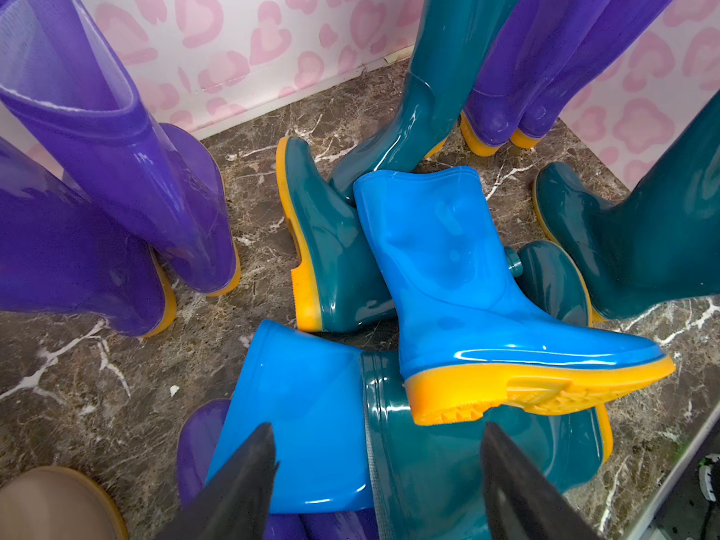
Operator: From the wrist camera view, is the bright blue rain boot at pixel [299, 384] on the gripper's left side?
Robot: Yes
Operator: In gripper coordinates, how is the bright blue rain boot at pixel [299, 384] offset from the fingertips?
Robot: Left: 0.075 m, down: 0.146 m, forward: 0.157 m
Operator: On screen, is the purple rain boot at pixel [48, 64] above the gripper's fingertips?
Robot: Yes
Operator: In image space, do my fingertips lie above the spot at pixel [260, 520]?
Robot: Yes
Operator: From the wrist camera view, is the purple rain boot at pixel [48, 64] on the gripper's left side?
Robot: Yes
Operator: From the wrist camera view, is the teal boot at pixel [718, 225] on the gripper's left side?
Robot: No
